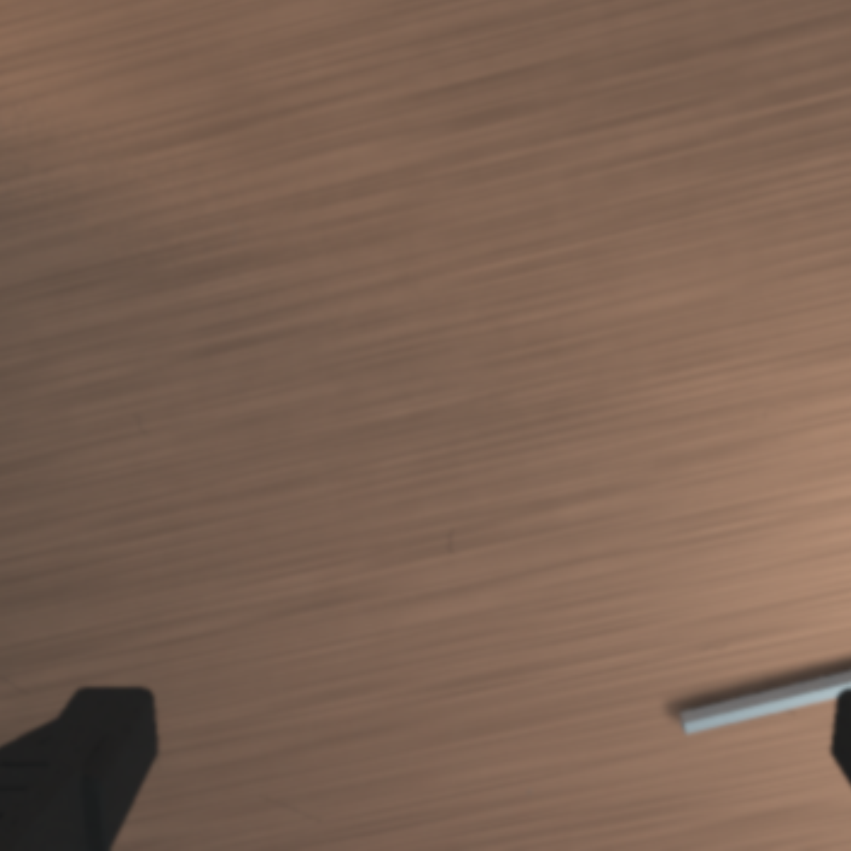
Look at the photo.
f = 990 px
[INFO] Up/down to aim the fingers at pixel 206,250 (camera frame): up
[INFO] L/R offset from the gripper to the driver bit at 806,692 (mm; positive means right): 75
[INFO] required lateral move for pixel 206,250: left
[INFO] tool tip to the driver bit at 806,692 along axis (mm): 93
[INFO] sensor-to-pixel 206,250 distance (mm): 202
